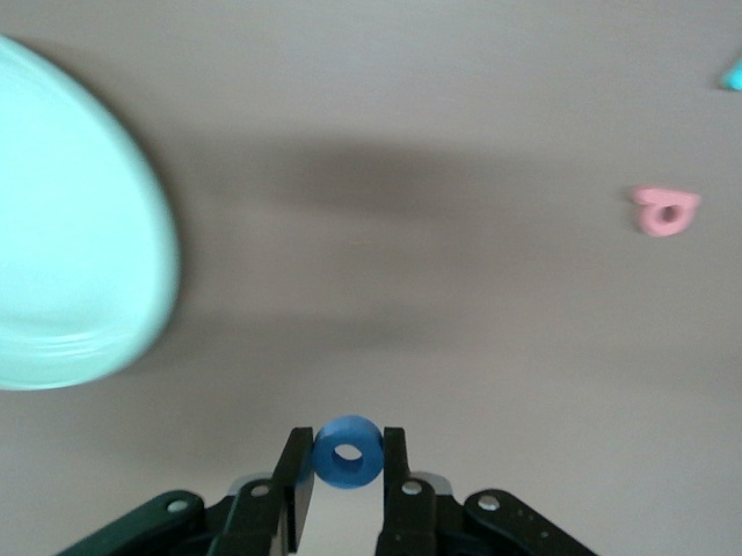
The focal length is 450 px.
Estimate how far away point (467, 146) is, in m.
0.232
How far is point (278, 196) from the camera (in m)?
0.243
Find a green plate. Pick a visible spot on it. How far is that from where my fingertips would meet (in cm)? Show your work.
Where the fingertips would meet: at (346, 452), depth ≈ 16.4 cm
Green plate: at (88, 240), depth ≈ 24.8 cm
Ahead = object depth - fingertip depth = 24.8 - 16.4 = 8.4 cm
Right of the fingertips ≈ -14.9 cm
Down from the fingertips ≈ -8.6 cm
Total distance = √(ahead² + right² + down²) = √(8.4² + (-14.9)² + (-8.6)²) = 19.1 cm
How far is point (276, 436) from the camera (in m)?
0.316
